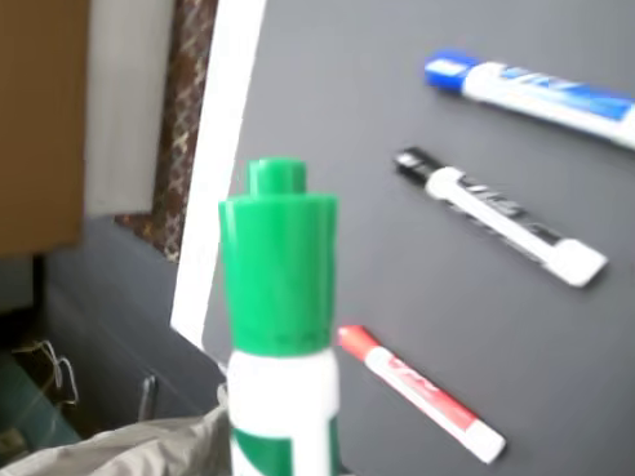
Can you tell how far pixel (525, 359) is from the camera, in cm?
26.6 centimetres
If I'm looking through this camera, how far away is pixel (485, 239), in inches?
10.7 inches
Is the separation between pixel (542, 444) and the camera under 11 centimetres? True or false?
false
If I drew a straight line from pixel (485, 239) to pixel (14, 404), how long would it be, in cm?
265.1 centimetres
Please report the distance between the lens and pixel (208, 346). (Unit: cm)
46.1 centimetres
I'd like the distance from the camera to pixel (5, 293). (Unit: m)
2.165 metres
